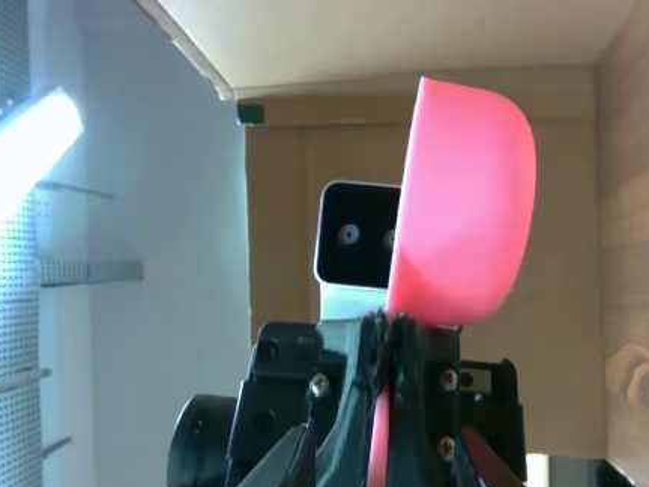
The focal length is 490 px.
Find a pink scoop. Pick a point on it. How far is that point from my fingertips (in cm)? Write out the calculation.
Where the fingertips would meet: pixel (382, 448), depth ≈ 9.5 cm
Pink scoop: pixel (464, 218), depth ≈ 11.8 cm
Ahead = object depth − fingertip depth = 11.8 − 9.5 = 2.3 cm
Right of the fingertips ≈ 2.0 cm
Down from the fingertips ≈ -4.7 cm
Distance = √(ahead² + right² + down²) = √(2.3² + 2.0² + (-4.7)²) = 5.6 cm
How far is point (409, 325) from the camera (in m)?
0.100
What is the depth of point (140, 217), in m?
2.354
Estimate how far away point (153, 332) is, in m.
2.356
